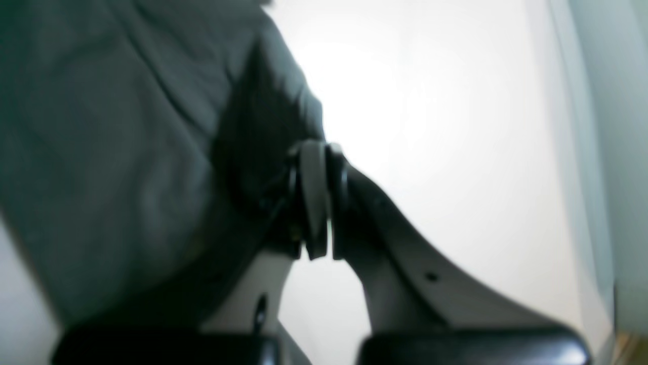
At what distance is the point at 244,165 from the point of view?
212 millimetres

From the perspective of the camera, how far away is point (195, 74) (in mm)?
204

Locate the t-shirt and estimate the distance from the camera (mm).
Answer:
[102,152], 181 mm

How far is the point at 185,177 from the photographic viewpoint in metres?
0.199

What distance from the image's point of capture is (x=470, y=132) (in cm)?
33.9

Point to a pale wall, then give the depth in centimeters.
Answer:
(623, 152), 44.2 centimeters

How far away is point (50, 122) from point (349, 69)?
0.764 ft

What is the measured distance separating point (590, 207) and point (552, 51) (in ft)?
0.840

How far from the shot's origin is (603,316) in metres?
0.466

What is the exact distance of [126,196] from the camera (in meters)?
0.184

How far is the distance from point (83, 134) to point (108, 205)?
49mm

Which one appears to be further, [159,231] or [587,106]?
[587,106]

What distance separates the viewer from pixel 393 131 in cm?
29.3

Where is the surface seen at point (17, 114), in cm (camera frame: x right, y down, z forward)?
(-18.7, -4.1, 16.5)

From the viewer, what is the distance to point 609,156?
17.87 inches

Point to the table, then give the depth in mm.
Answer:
(431, 127), 314 mm

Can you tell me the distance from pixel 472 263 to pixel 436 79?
0.736 feet

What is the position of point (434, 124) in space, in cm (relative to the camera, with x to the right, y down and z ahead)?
(12.5, -6.7, 31.6)

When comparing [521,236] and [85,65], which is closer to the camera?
[85,65]
